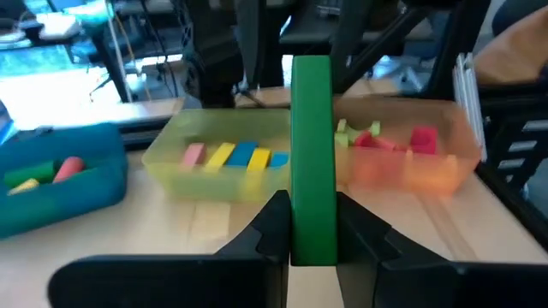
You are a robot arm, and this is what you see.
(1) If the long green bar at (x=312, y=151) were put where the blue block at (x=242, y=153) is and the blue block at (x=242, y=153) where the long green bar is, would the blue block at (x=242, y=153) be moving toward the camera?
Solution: yes
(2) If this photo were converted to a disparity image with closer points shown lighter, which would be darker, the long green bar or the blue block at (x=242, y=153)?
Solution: the blue block
